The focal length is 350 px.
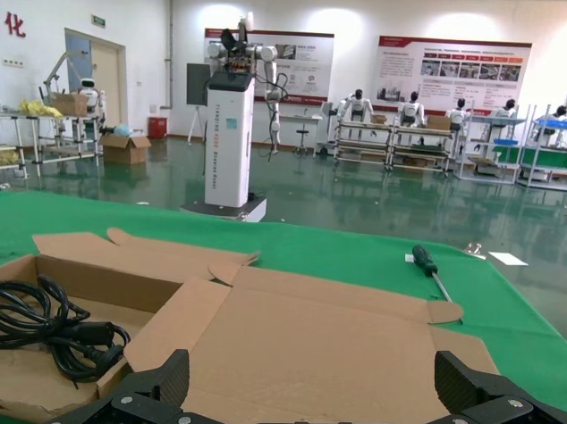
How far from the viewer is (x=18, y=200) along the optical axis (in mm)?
843

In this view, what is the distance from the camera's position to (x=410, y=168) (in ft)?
20.615

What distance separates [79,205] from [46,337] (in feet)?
1.854

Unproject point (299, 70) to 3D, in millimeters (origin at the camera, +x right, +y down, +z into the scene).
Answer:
(295, -2668, 6610)

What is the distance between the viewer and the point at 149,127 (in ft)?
22.082

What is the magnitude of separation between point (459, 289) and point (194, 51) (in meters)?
7.341

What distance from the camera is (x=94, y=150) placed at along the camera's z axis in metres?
5.234

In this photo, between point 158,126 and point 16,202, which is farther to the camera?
point 158,126

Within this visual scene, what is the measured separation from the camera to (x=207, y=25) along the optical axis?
6.686 m

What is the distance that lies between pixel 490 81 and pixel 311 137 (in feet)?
10.864

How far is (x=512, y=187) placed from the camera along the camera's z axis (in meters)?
5.600

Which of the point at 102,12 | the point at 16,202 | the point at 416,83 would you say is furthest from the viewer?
the point at 416,83

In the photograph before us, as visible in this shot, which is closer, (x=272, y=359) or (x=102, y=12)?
(x=272, y=359)

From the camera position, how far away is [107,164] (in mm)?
4975

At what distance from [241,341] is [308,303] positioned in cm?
10.1

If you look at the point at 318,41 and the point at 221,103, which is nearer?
the point at 221,103

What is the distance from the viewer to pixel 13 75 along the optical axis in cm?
451.4

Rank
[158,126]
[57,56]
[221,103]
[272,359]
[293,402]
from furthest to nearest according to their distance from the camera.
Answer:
1. [158,126]
2. [57,56]
3. [221,103]
4. [272,359]
5. [293,402]

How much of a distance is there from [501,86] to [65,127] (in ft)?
23.477

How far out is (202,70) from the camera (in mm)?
6646

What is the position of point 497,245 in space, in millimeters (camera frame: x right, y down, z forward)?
(1964, 304, 3174)

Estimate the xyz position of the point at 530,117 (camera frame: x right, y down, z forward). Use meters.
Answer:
(4.106, -1.575, 5.738)

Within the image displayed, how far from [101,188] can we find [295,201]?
85.45 inches
